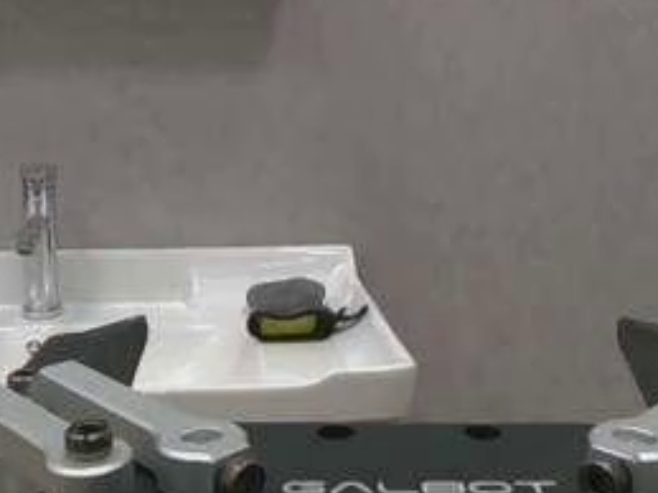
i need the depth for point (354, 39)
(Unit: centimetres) Its depth is about 126.1 centimetres.
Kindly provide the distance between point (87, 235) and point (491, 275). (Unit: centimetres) Estimated: 52.9 centimetres.
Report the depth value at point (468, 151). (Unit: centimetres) Somewhere near 130.2 centimetres.
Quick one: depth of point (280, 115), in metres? Around 1.272 metres.
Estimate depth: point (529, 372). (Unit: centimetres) It's 136.7 centimetres away.
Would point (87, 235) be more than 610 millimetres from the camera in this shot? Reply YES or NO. YES.
